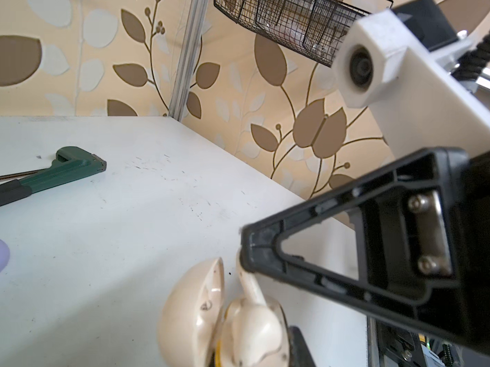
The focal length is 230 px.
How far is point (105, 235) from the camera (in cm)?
30.2
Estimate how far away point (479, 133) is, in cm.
9.4
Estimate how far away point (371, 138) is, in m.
0.625
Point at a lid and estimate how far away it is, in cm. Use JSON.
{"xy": [203, 301], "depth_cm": 7.7}
